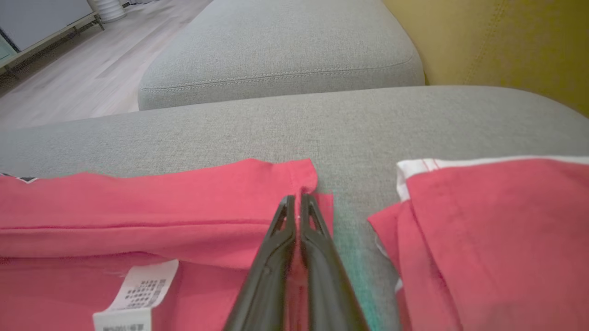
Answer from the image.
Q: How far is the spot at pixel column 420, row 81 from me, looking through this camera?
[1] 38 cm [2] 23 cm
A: [1]
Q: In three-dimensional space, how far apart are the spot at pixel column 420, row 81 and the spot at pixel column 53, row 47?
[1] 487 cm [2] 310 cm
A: [2]
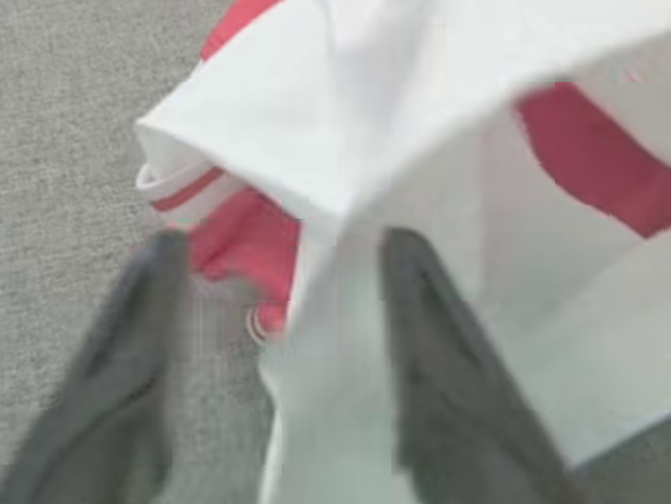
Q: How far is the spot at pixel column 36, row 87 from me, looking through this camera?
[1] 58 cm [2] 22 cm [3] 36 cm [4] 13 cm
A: [2]
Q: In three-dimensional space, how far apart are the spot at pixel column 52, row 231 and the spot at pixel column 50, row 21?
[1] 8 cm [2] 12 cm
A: [1]
